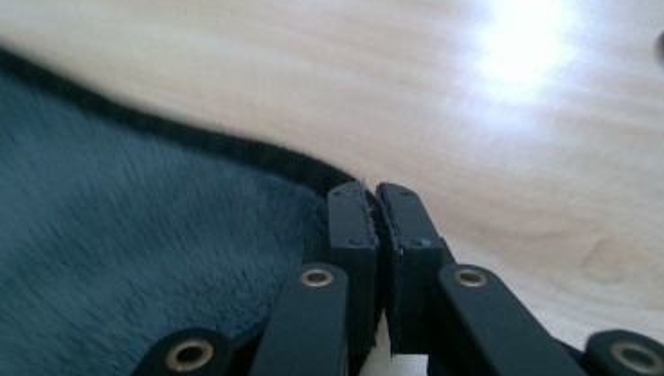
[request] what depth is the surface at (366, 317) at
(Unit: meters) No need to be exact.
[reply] ~0.08 metres.
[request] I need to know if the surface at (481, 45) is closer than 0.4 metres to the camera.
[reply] Yes.
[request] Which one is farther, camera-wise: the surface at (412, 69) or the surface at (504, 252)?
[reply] The surface at (412, 69).
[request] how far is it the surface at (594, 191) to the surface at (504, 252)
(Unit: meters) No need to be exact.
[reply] ~0.04 metres.
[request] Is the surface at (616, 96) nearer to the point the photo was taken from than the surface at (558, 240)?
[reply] No.
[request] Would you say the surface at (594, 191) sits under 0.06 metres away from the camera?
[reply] No.
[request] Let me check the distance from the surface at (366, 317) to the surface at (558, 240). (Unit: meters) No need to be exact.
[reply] ~0.08 metres.
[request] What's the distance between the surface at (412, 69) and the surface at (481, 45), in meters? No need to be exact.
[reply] ~0.03 metres.
